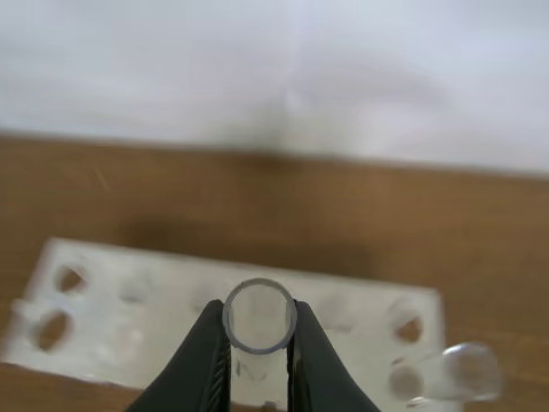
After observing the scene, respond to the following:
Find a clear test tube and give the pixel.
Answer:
[260, 314]

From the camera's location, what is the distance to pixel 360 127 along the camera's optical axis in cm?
29.0

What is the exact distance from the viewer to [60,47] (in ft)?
0.790

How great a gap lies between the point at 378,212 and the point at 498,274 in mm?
96

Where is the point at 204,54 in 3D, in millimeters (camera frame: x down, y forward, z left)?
(-98, 241, 46)

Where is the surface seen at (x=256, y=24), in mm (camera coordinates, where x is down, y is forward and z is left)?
(-108, 222, 11)

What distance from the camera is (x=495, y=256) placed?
289mm

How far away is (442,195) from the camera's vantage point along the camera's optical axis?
314mm

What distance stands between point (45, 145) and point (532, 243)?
15.91 inches

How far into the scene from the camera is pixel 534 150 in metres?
0.305

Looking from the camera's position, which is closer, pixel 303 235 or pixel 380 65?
pixel 380 65

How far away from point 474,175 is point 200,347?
0.314 m

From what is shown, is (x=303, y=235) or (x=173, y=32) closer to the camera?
(x=173, y=32)

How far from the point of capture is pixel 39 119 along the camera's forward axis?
0.303 meters

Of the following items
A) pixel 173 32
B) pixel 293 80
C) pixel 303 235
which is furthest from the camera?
pixel 303 235

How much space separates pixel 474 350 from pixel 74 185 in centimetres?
31.6

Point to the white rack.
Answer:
(111, 309)

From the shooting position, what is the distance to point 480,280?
0.278 meters

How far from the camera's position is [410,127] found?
289mm
